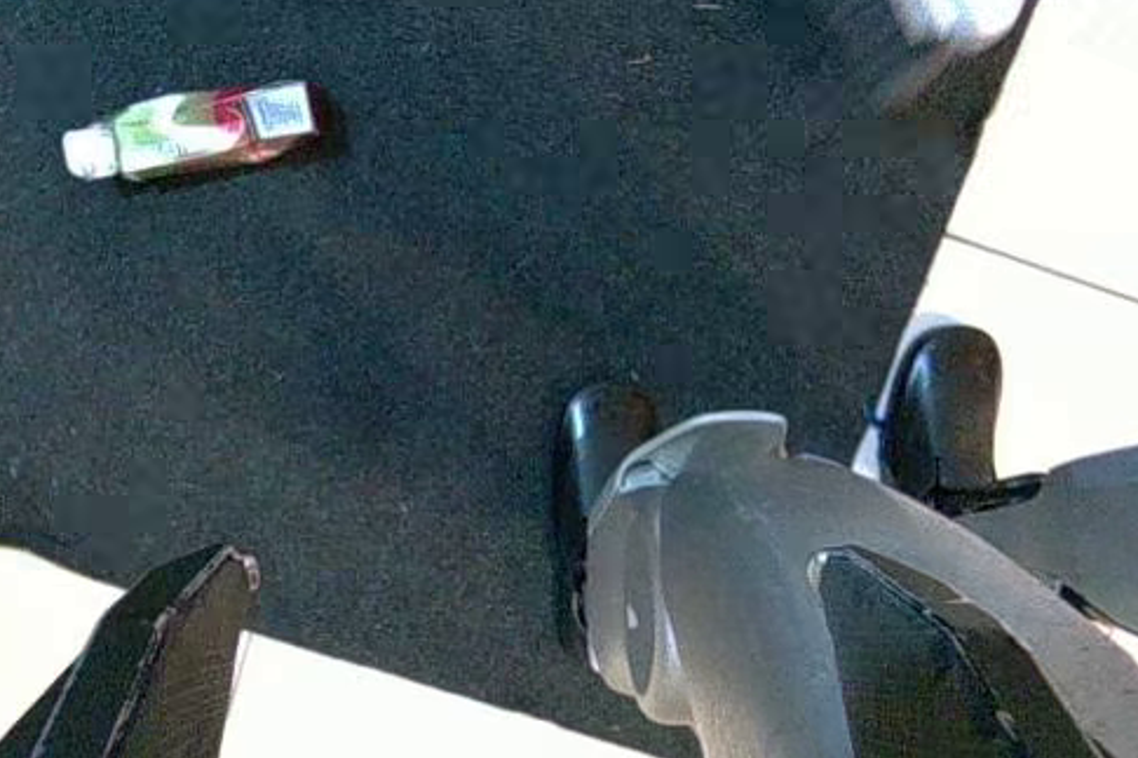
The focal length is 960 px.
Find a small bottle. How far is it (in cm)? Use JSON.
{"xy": [172, 134], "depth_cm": 58.5}
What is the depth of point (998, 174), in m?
0.63
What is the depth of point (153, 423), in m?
0.63
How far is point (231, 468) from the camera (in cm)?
63.8
